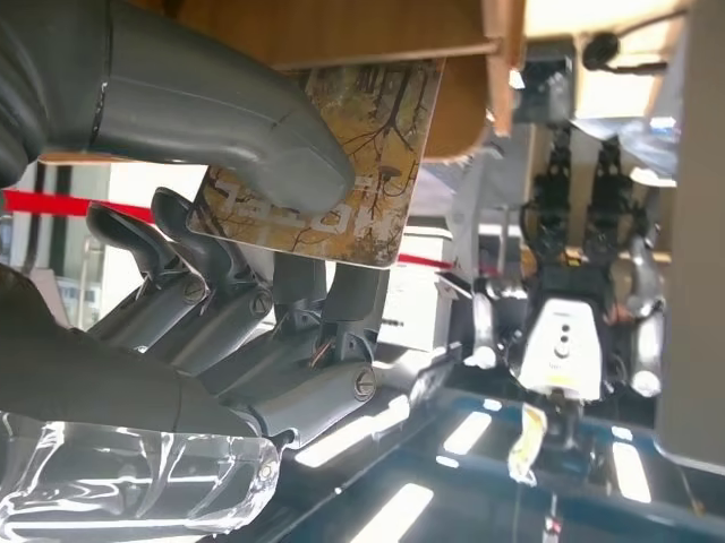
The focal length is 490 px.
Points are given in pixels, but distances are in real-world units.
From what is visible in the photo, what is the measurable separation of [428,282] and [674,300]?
7.47 m

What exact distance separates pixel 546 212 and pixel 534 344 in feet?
1.74

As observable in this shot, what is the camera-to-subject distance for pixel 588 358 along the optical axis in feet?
6.02

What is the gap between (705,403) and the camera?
0.20 m

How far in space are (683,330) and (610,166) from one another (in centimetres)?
201.1

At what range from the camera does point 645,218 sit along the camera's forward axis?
1.89m

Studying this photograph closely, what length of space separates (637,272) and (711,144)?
6.531 ft

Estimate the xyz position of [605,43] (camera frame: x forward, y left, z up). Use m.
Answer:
(0.330, -0.160, 0.151)

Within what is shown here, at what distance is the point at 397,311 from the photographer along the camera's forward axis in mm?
7820

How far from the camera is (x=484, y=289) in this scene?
7.361ft

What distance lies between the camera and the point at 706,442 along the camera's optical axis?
0.652 ft

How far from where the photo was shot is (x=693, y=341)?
0.696 feet

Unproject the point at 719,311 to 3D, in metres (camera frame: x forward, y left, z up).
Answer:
(0.212, -0.150, -0.017)

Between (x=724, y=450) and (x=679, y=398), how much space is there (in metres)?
0.02

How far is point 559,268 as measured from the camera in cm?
193.5

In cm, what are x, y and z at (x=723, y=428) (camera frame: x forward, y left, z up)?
(19.8, -14.2, -6.2)

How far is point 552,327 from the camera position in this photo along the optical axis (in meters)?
1.87
